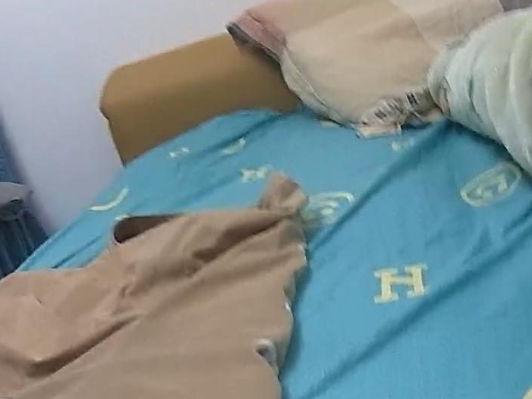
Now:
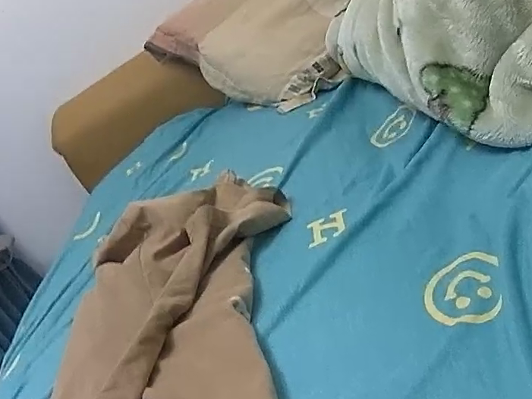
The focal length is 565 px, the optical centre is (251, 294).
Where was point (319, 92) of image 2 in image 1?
[406, 127]
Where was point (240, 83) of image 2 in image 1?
[321, 93]
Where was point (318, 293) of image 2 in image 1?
[376, 365]
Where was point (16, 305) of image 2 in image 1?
[13, 261]
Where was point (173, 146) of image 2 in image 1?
[229, 140]
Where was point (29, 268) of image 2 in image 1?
[39, 227]
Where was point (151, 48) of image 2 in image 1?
[234, 30]
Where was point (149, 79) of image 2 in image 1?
[223, 63]
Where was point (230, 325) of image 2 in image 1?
[251, 375]
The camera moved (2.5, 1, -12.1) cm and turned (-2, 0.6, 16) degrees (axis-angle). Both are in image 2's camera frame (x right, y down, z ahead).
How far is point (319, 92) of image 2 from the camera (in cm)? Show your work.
Same point in image 1: (406, 127)
Lens distortion: too large to triangulate
Depth ≈ 90.7 cm
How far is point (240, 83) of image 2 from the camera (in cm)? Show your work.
Same point in image 1: (321, 93)
Lens distortion: too large to triangulate
Depth ≈ 95.6 cm
